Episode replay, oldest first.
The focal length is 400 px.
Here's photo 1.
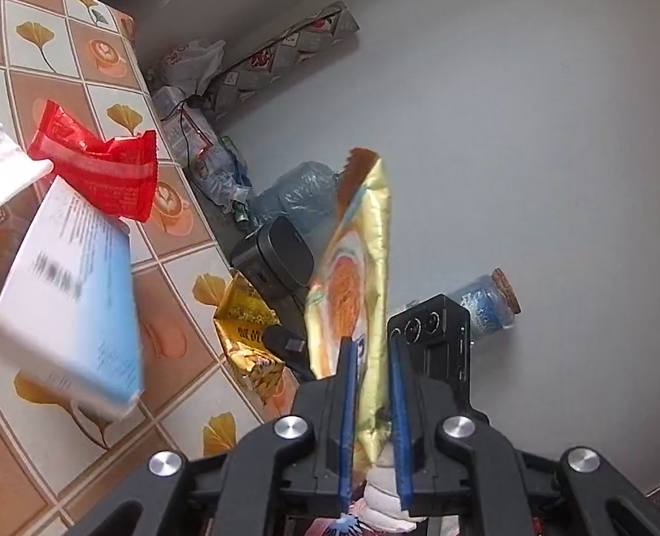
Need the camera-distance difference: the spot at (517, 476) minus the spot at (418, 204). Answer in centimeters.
-164 centimetres
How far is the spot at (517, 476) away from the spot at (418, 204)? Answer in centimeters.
170 centimetres
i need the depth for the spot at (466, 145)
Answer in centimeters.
159 centimetres
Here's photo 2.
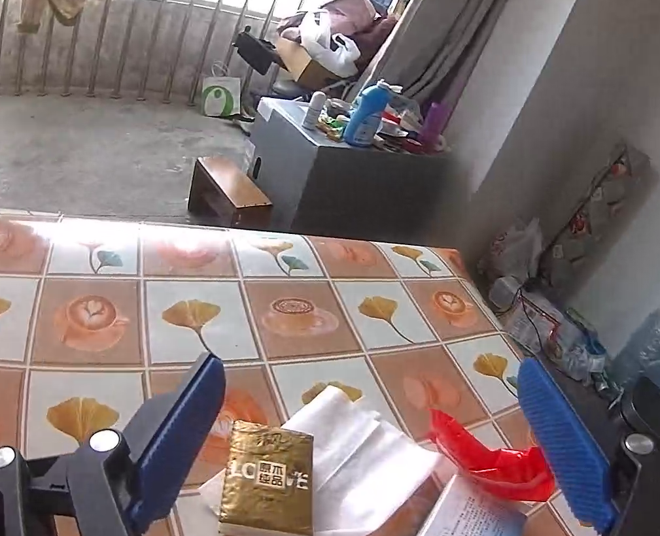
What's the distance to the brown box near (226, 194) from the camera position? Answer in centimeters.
108 centimetres
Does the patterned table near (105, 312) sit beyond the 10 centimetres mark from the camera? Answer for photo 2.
yep
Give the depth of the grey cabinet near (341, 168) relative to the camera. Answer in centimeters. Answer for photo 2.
105 centimetres
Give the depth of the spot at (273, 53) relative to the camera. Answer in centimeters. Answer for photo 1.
144 centimetres
